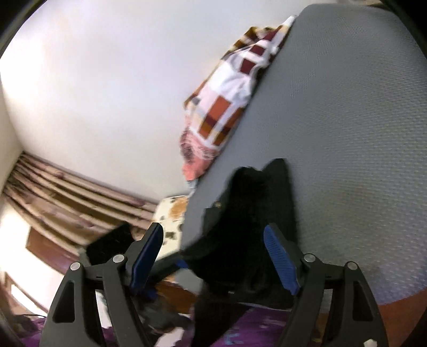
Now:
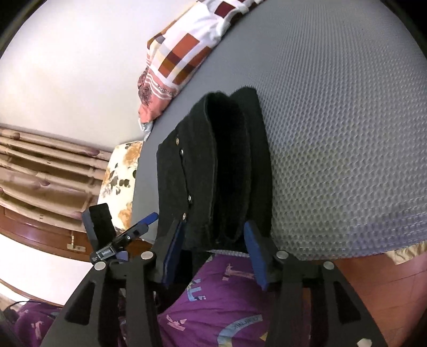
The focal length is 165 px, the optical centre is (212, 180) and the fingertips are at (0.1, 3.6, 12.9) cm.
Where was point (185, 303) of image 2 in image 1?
[221, 346]
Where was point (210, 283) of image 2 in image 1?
[248, 330]
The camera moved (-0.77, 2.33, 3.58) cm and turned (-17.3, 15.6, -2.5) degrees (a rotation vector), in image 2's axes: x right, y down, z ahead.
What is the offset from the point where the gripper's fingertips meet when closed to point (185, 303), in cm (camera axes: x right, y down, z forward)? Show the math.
Match in image 1: (221, 346)
Lens distortion: too large to triangulate
Depth ≈ 19.3 cm
Right of the camera ≈ -4.1 cm
Down from the camera ≈ 18.3 cm
Offset = (right, down, depth) - fingertips = (-4.1, 18.3, 19.3) - (0.1, 3.6, 12.9) = (-4.2, 14.7, 6.4) cm
Is that point where the fingertips would close? no
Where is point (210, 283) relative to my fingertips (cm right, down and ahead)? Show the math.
Match in image 1: (248, 330)
Lens distortion: too large to triangulate
Depth ≈ 19.3 cm
Right of the camera ≈ -0.3 cm
Down from the camera ≈ 14.0 cm
Offset = (right, down, depth) - fingertips = (-0.3, 14.0, 19.3) - (0.1, 3.6, 12.9) = (-0.4, 10.4, 6.4) cm
Is that point where the fingertips would close? no
